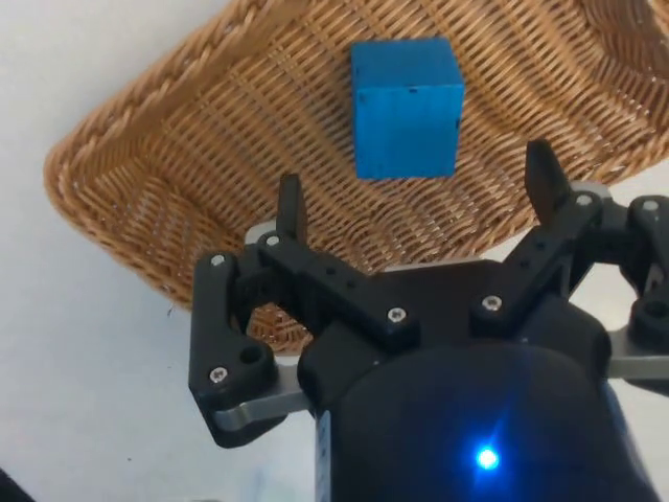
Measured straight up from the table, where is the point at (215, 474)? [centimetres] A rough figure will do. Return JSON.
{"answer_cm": 0}
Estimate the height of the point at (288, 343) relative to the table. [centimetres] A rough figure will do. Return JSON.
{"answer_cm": 6}
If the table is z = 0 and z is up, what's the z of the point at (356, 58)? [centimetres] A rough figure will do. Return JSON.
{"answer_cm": 3}
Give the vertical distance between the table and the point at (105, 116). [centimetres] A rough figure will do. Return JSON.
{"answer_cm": 6}
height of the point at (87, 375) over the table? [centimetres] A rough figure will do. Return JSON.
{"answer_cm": 0}
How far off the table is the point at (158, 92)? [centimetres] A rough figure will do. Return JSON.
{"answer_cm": 6}
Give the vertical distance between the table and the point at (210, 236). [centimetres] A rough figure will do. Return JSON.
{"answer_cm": 2}
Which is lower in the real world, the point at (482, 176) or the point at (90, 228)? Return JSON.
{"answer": "point at (482, 176)"}
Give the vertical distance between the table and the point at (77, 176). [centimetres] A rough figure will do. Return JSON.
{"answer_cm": 5}
